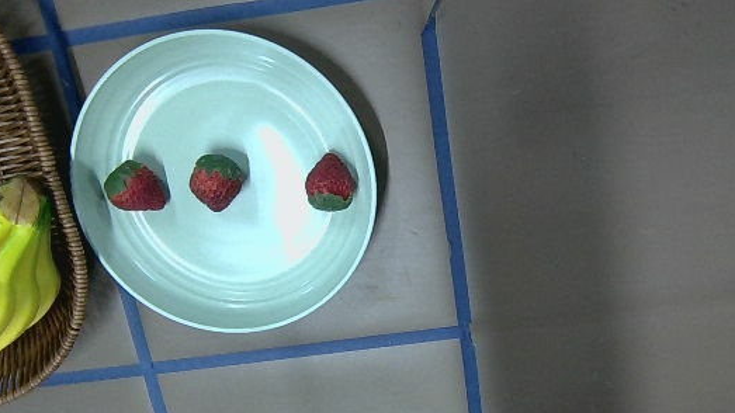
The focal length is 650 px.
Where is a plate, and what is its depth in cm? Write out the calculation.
Pixel: (249, 267)
Opposite edges: (72, 181), (374, 181)
Apparent span = 374 − 72 = 302 px
Physical span ≈ 19.6 cm
Depth = focal length × physical span ÷ apparent span = 650 × 19.6 ÷ 302 = 42.2 cm
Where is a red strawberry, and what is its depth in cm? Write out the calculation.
Pixel: (134, 187)
Opposite edges: (135, 162), (135, 210)
Apparent span = 210 − 162 = 48 px
Physical span ≈ 3.0 cm
Depth = focal length × physical span ÷ apparent span = 650 × 3.0 ÷ 48 = 40.6 cm
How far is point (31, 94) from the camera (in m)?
0.392
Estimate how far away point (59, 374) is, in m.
0.478
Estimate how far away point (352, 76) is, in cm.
42.0
